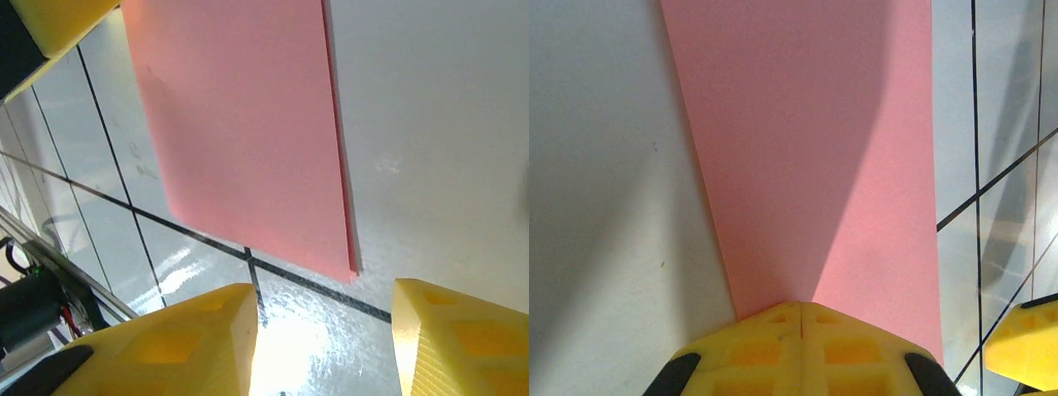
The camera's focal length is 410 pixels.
[request] Sideways adjustment for the paper at 231,77? Use a full sentence.
[reply] Seen from the wrist camera, the paper at 231,77 is offset from the fingertips by 2.7cm to the left.
[request] In the end effector frame, what up/down move lines me up with the paper at 231,77? Use a full sentence.
[reply] In the tool frame, the up-or-down offset from the tool line to the paper at 231,77 is 3.8cm up.
[request] How far is the paper at 231,77 beyond where the jaws currently end, along the gripper axis? Use a full sentence.
[reply] Looking down the gripper's axis, the fingertips are behind the paper at 231,77 by 5.4cm.
